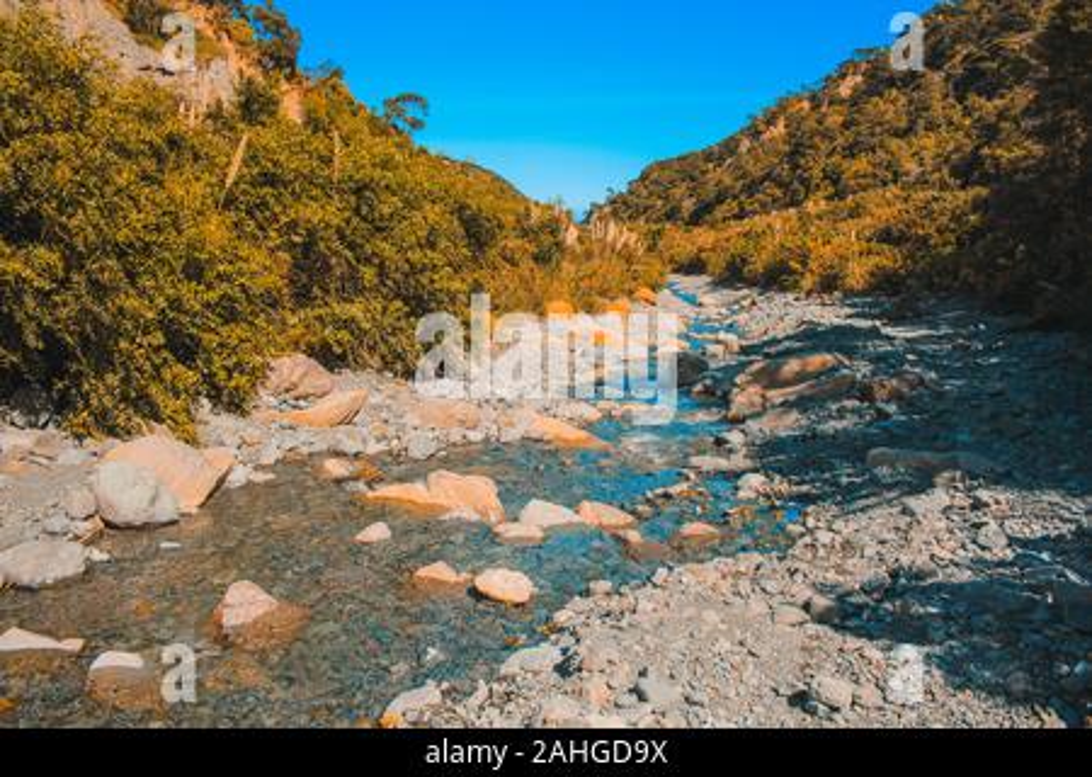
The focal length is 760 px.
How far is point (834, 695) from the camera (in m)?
5.682
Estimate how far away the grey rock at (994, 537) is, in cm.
806.2
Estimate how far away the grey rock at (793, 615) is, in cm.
705.9
